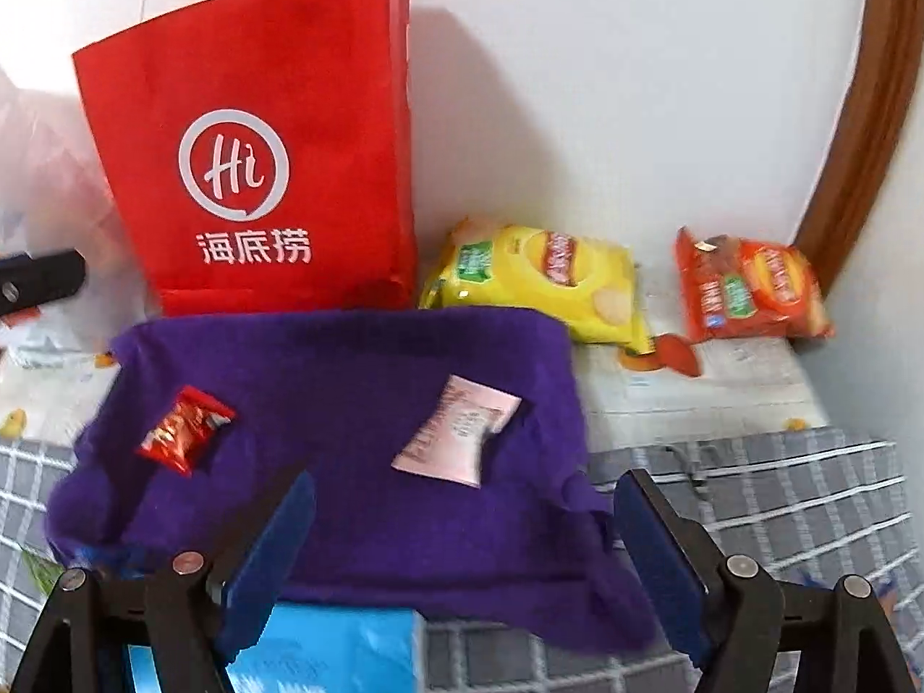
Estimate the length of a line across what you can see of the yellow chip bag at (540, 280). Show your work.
Actual span ≈ 17.2 cm
Endpoints: (443, 259), (641, 303)
Span in pixels = √((641 - 443)² + (303 - 259)²) = 203 px
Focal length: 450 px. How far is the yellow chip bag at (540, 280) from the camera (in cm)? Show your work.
Depth = focal length × actual span / span in pixels = 450 × 17.2 / 203 = 38.1 cm
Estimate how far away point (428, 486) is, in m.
0.26
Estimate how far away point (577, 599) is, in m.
0.19
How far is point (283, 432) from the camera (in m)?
0.28
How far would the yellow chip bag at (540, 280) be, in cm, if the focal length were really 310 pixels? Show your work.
Depth = focal length × actual span / span in pixels = 310 × 17.2 / 203 = 26.3 cm
